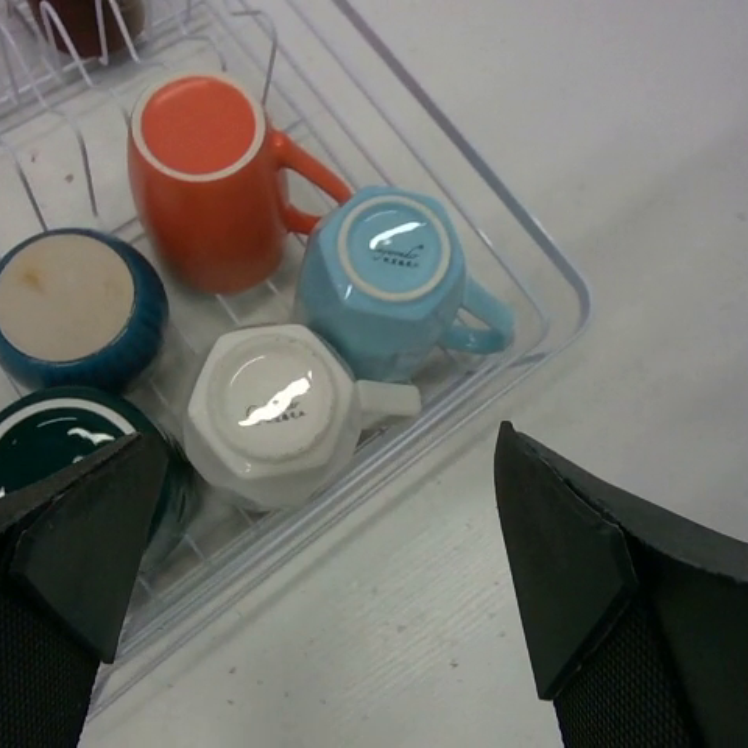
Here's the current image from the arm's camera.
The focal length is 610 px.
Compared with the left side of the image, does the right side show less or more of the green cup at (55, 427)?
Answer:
Less
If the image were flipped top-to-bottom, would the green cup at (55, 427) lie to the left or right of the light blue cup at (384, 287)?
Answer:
Left
